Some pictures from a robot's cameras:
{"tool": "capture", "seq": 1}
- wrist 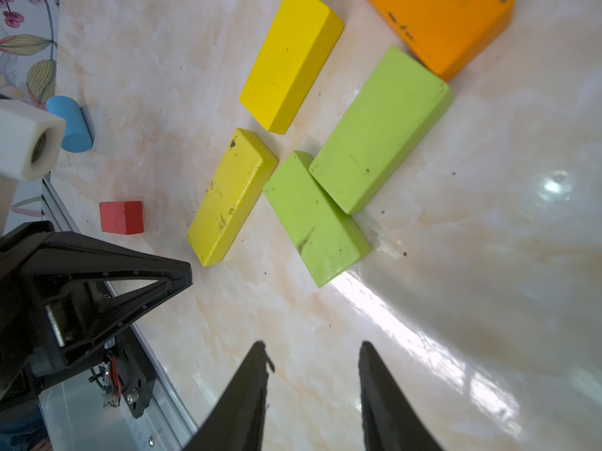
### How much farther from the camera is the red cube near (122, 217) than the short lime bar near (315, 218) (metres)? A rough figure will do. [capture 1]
0.13

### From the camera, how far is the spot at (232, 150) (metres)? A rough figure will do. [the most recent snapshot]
0.15

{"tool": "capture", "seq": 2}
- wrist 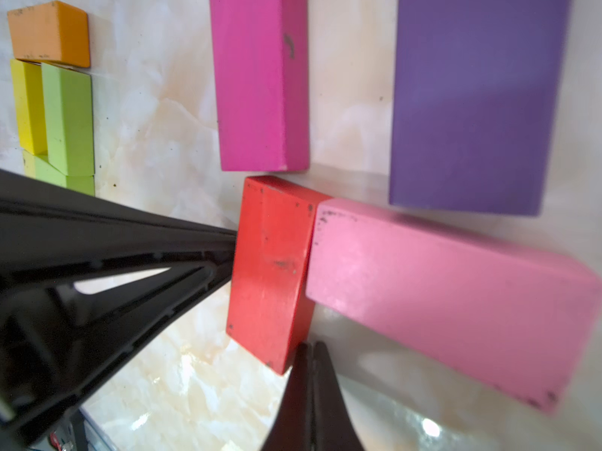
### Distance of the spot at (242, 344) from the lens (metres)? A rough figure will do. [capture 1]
0.19

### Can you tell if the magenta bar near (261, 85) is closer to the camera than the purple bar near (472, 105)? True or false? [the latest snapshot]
False

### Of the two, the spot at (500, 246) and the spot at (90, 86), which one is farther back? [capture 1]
spot at (90, 86)

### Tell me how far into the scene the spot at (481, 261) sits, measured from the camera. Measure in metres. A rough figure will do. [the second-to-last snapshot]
0.10

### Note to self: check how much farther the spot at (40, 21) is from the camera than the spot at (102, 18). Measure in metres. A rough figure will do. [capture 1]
0.09

